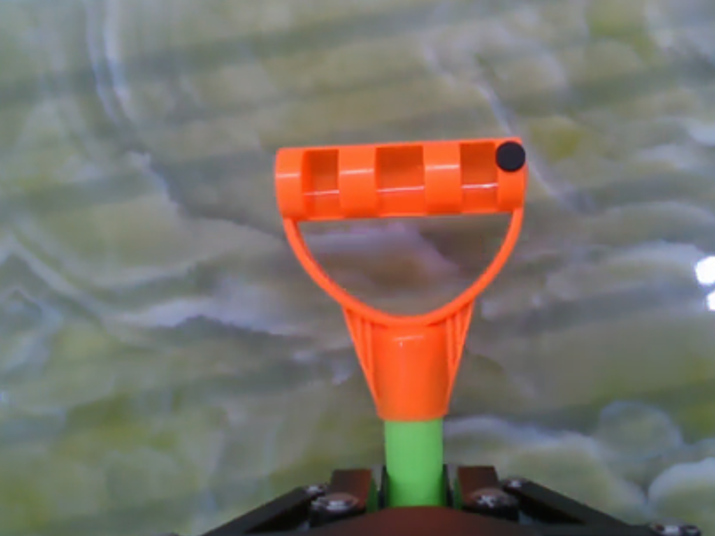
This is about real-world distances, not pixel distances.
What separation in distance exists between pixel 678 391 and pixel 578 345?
4.9 centimetres

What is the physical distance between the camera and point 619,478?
33.8 cm

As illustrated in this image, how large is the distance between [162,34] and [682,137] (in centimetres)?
22.7

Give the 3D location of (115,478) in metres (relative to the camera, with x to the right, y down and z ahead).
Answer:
(-0.098, 0.085, 0.335)

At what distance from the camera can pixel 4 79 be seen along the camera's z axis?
1.099 feet

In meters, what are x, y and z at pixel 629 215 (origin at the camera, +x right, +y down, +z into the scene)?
(0.119, -0.023, 0.340)

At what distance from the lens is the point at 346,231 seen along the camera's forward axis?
0.334 m

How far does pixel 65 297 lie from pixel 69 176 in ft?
0.162

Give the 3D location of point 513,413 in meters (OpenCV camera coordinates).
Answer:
(0.067, 0.063, 0.338)

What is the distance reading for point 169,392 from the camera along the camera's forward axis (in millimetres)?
335

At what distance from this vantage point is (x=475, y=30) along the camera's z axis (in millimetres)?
340

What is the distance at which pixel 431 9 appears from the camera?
339 millimetres

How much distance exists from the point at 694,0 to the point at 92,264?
0.928 feet

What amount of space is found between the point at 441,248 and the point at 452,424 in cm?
7.5

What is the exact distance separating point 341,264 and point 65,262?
111 mm

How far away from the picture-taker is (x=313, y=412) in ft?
1.103

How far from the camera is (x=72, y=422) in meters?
0.335

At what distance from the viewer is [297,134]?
1.107ft
